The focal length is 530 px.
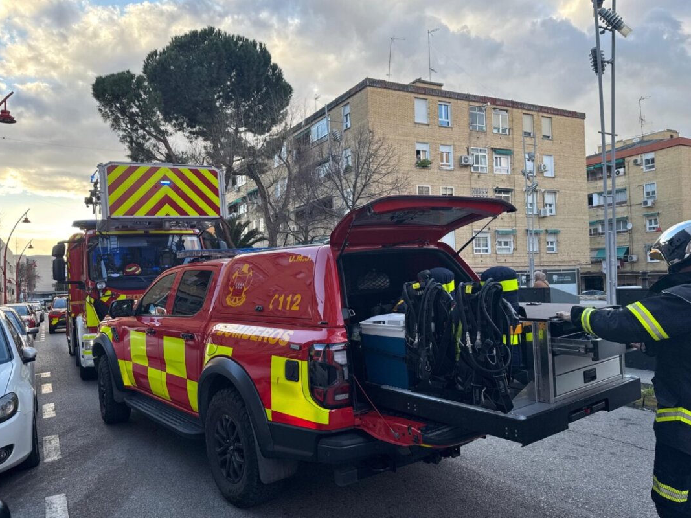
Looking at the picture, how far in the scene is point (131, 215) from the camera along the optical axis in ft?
26.3

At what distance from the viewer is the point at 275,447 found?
3.44m

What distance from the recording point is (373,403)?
3456 millimetres

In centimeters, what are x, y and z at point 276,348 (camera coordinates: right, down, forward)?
(-46, 59, 348)

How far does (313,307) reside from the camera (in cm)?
342

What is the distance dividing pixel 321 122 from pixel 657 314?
29.2 metres

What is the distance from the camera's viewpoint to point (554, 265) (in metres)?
37.6

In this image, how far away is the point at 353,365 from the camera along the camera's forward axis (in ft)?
11.4

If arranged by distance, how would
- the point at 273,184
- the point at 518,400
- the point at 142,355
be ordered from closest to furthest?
the point at 518,400 → the point at 142,355 → the point at 273,184

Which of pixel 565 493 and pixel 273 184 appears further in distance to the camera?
pixel 273 184

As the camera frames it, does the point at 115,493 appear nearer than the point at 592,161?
Yes

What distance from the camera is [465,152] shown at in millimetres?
33701

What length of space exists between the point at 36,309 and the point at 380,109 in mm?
22853

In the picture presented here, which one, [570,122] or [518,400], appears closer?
[518,400]

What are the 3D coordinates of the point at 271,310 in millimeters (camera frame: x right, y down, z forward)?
(-520, 361, 3719)

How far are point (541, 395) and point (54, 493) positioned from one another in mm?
3855

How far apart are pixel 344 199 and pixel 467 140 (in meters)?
18.6

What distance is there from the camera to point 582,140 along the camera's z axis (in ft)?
128

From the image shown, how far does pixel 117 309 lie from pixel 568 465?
4.77m

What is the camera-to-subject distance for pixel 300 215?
1987cm

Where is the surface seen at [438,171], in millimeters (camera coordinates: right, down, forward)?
(5670, -5351, 32584)

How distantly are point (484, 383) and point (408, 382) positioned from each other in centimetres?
48

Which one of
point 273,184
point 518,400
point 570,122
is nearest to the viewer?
point 518,400
